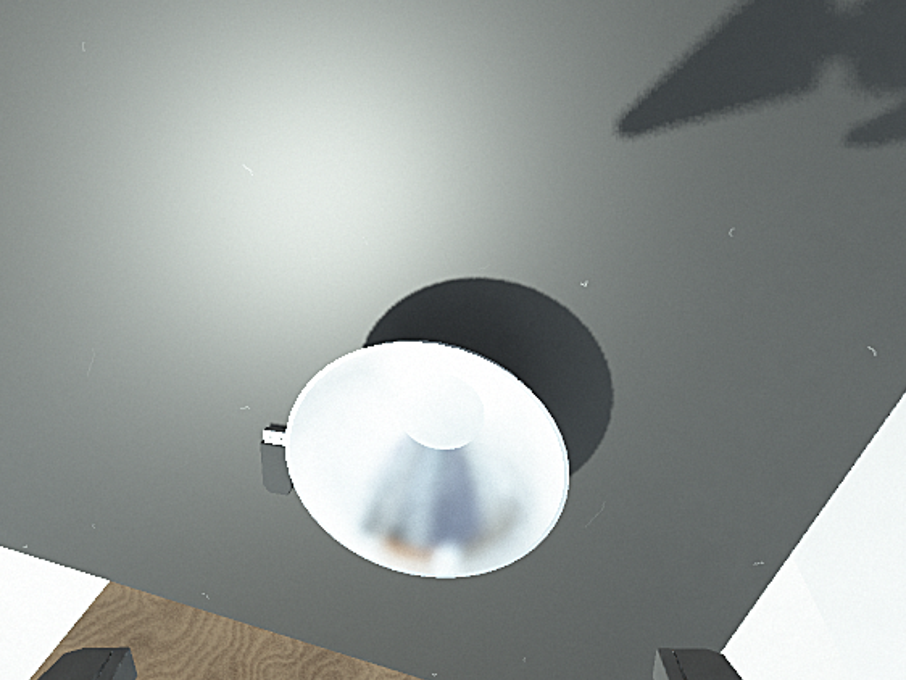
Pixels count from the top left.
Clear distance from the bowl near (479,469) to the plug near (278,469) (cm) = 4.5 centimetres
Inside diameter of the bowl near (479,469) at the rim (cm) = 13.2 centimetres
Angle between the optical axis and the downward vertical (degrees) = 27°
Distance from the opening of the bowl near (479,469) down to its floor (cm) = 5.2 centimetres
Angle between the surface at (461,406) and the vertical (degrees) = 90°
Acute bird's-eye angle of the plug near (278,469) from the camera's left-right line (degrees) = 86°
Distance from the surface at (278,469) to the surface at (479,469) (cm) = 12.3 centimetres
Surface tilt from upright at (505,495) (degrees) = 40°
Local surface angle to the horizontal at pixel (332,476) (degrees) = 54°
